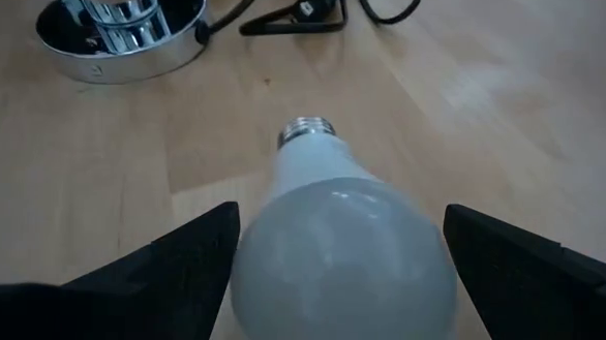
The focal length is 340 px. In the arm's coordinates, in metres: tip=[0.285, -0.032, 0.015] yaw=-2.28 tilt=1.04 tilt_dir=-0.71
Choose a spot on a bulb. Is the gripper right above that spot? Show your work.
Bulb: at (337, 244)
Where the gripper would land: (343, 213)
Gap right in the image ≈ -0.004 m
Gap up in the image ≈ -0.020 m
Image right, in the arm's axes = (cos(yaw), sin(yaw)) = (cos(-2.28), sin(-2.28)) = (-0.651, -0.759)
Image up, in the arm's axes = (-sin(yaw), cos(yaw)) = (0.759, -0.651)
Move = gap right · image right + gap up · image up = -0.004 · (-0.651, -0.759) + (-0.020) · (0.759, -0.651) = (-0.013, 0.016) m
Target = tip + move = (0.285, -0.032) + (-0.013, 0.016) = (0.272, -0.016) m
Length of the move = √((-0.013)² + 0.016²) = 0.021 m
Lined up (within 0.02 m)? 0.021 ≥ 0.02, so no
